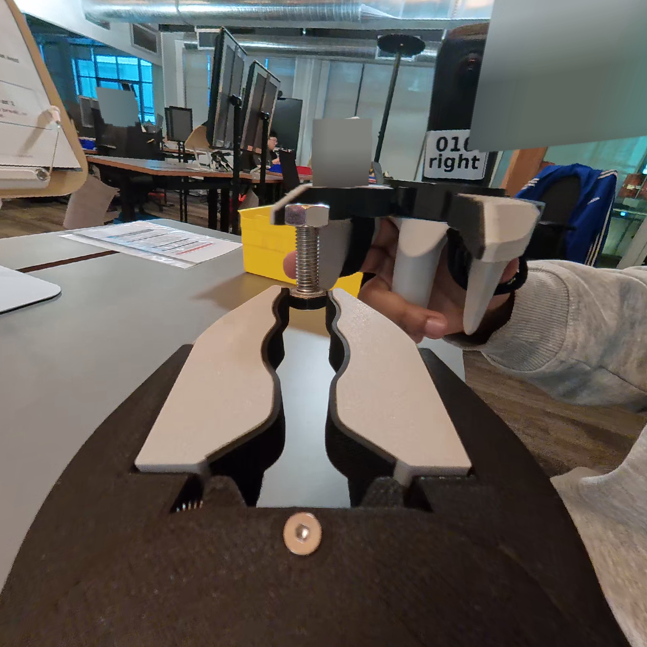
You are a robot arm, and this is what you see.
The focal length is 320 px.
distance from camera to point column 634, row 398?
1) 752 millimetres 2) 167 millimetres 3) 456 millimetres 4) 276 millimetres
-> 4
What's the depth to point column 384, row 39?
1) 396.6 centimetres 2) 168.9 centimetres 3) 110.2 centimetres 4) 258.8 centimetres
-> 4
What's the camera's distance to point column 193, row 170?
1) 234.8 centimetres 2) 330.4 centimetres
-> 1
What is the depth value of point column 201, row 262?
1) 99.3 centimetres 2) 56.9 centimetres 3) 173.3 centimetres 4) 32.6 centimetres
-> 2
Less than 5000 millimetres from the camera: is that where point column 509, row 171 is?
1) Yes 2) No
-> 1
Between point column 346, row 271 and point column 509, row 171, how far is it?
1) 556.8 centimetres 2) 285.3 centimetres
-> 2
